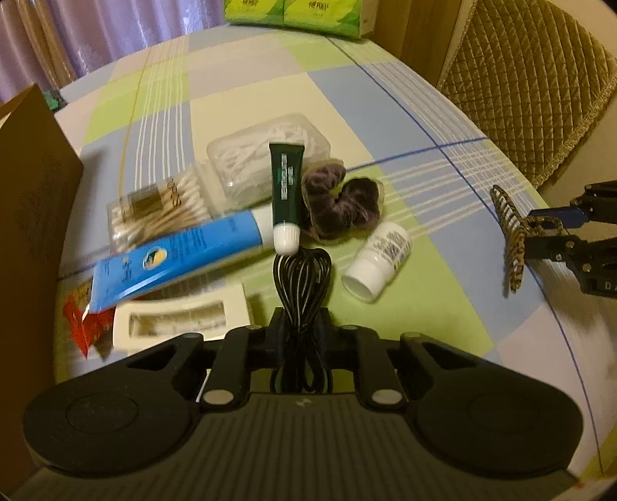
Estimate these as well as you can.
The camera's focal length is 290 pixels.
Question: Suppose the picture is rotated 270 degrees counterclockwise. Is the blue tube near (x=134, y=273) then in the bottom or top half? Return JSON.
Answer: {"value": "top"}

Question: If the small white bottle near (x=386, y=249) were slid straight toward the blue tube near (x=134, y=273), would it move left or right across the image? Return JSON.
Answer: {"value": "left"}

